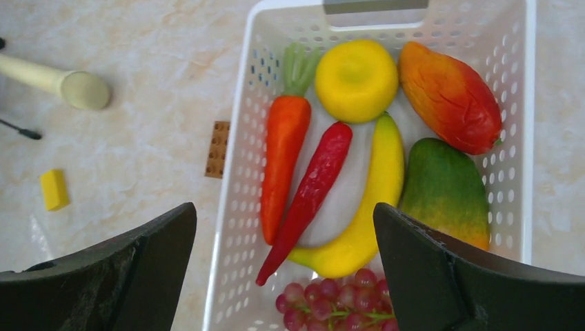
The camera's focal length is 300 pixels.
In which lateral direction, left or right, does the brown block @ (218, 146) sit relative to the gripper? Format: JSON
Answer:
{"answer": "left"}
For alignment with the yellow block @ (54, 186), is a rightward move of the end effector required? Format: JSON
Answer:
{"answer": false}
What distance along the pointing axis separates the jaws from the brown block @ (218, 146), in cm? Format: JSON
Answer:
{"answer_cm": 15.0}
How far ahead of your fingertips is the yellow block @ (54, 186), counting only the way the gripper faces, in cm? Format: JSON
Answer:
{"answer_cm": 14.9}
